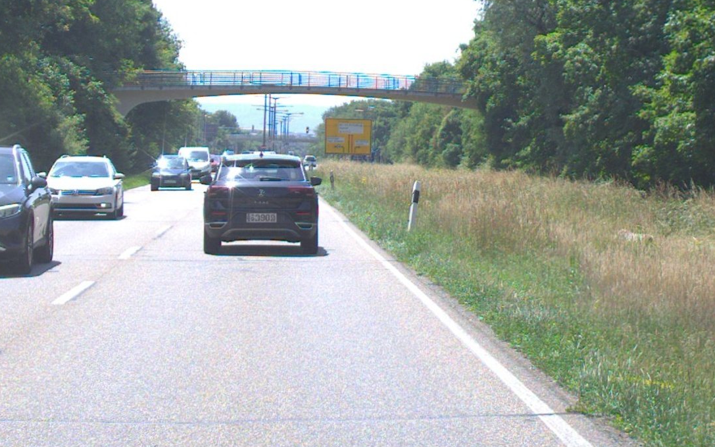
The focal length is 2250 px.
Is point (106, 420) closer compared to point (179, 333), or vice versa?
point (106, 420)

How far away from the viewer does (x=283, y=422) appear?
12885 millimetres

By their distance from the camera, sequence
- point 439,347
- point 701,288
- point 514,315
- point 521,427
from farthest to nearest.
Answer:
point 701,288
point 514,315
point 439,347
point 521,427

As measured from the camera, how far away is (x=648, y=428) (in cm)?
1275

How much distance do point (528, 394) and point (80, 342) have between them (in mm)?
5024

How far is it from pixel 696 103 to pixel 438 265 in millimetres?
41337

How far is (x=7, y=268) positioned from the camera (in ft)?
96.7

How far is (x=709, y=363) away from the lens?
1624cm

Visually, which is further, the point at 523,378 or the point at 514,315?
the point at 514,315

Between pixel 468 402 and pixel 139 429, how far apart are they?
7.77 feet

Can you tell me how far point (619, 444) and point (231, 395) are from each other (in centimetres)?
318

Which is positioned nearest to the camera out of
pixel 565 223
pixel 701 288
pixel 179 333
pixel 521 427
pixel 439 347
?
pixel 521 427

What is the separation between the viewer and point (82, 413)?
1326cm

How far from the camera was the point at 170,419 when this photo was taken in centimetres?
1300

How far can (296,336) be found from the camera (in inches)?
744

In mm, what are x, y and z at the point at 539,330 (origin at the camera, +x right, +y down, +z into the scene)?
(1508, 881, 18735)

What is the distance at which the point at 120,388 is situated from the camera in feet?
48.3

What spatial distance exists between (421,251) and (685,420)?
2152cm

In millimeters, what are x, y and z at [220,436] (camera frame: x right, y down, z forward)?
(-746, 1145, 12242)

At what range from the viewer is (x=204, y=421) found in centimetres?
1294

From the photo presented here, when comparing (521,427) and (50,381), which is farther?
(50,381)

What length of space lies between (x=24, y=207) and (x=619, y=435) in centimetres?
1747

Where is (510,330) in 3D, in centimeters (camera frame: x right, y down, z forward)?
(132, 91, 1949)
